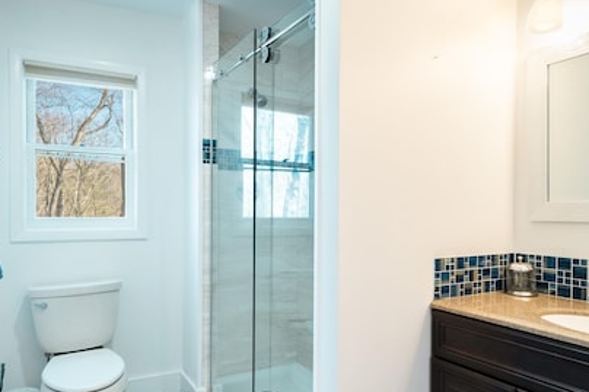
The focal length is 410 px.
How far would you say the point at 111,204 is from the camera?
8.37 ft

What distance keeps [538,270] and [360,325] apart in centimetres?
89

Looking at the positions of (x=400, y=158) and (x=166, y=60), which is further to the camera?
(x=166, y=60)

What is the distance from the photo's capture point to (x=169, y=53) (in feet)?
8.73

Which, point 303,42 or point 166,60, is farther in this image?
point 166,60

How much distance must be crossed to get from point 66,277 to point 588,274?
2.53 meters

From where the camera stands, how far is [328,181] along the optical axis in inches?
54.6

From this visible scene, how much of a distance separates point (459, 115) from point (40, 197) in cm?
229

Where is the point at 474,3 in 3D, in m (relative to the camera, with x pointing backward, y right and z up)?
(-1.70, 0.69, 0.75)

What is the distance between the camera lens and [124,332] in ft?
8.14

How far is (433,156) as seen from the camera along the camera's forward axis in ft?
5.21

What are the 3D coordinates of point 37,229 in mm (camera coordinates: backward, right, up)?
(-2279, -1506, -197)

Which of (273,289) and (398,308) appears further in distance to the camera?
(273,289)

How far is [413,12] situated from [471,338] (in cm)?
115

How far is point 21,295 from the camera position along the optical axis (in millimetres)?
2191

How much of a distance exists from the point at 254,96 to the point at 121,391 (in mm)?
1589

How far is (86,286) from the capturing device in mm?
2188

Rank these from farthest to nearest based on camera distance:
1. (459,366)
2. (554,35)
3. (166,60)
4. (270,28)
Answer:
(166,60), (270,28), (554,35), (459,366)

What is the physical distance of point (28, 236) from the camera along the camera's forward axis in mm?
2215

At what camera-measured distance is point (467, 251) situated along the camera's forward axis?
5.53 ft

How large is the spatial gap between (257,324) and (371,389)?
951 mm

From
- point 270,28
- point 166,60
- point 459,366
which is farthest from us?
point 166,60

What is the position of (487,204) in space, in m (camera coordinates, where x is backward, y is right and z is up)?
(-1.76, 0.78, -0.04)
